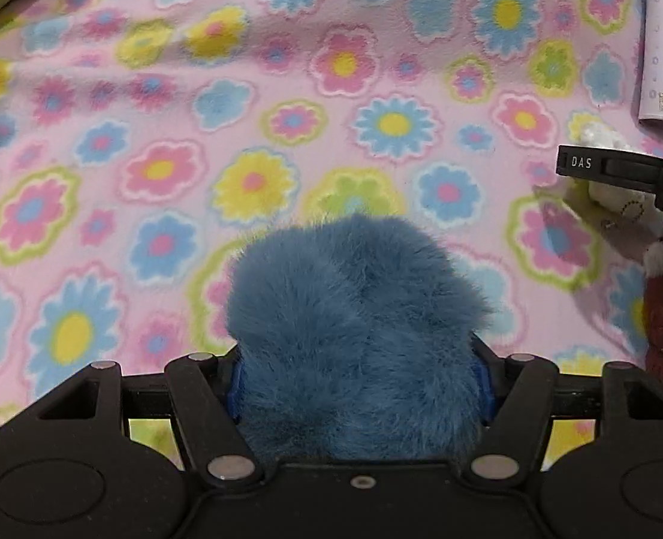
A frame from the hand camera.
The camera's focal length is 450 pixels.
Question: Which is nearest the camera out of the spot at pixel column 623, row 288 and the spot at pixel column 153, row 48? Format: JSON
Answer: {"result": "spot at pixel column 623, row 288"}

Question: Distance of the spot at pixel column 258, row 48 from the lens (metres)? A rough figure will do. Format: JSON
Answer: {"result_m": 0.34}

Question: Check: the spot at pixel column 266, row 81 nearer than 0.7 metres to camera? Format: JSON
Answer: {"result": true}

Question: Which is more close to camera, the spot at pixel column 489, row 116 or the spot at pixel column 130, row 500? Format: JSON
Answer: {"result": "spot at pixel column 130, row 500"}

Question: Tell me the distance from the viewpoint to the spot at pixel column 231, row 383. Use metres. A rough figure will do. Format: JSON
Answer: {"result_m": 0.11}

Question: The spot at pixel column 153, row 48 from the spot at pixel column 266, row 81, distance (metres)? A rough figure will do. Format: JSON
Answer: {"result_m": 0.11}

